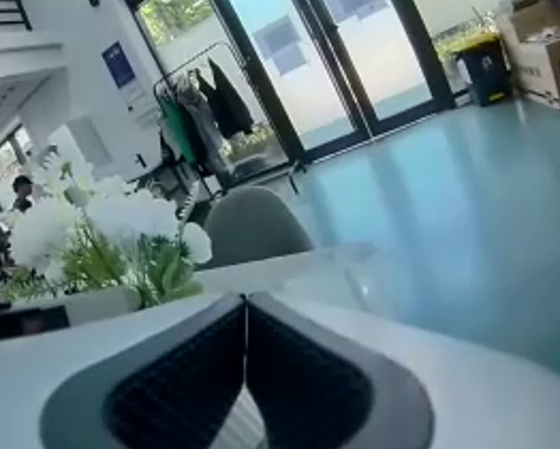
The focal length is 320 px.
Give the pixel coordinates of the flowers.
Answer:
(99, 225)

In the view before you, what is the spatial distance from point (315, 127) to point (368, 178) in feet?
3.386

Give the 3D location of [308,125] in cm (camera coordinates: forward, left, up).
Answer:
(324.7, -31.3, 101.9)

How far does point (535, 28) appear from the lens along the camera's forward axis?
1.787 m

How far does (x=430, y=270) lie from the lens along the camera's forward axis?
141.9 centimetres

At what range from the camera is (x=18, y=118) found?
377.3 centimetres

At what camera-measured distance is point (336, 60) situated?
9.367 feet

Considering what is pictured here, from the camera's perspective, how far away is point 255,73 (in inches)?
119.21

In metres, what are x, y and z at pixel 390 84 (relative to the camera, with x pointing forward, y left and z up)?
(2.886, -1.108, 1.317)

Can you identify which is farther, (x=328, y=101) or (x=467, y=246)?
(x=328, y=101)

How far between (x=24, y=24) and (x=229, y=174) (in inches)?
128.15

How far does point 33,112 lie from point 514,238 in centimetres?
516.3

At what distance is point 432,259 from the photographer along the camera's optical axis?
4.800 ft

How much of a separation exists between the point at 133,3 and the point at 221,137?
1910 mm

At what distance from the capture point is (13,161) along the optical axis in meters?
4.370

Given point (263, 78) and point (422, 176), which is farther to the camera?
point (263, 78)

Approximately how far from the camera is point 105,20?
269.9 cm

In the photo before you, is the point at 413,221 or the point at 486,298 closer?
the point at 486,298
